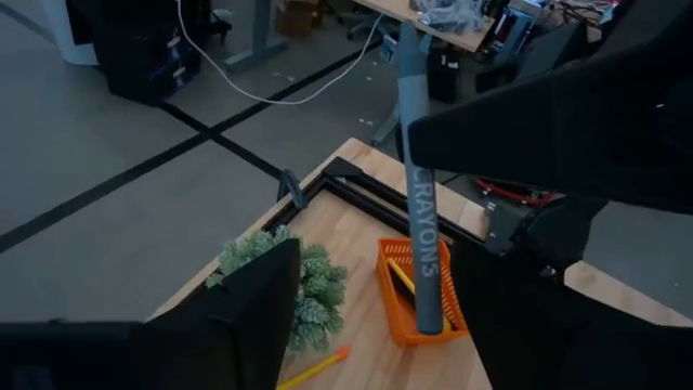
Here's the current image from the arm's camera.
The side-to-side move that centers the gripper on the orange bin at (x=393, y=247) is 58 millimetres to the right.
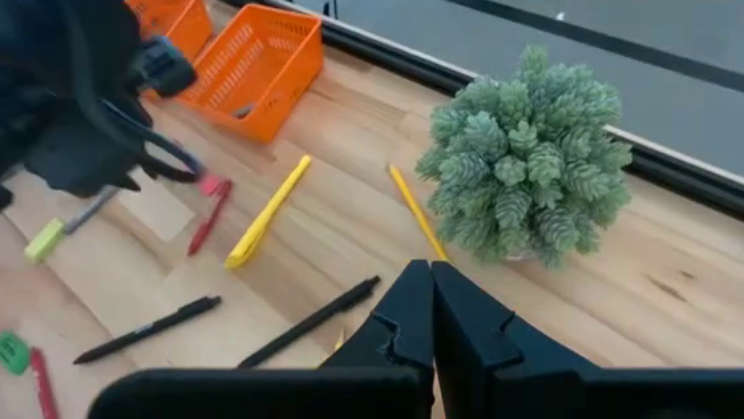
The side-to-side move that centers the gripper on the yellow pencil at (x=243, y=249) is 151 millimetres to the left.
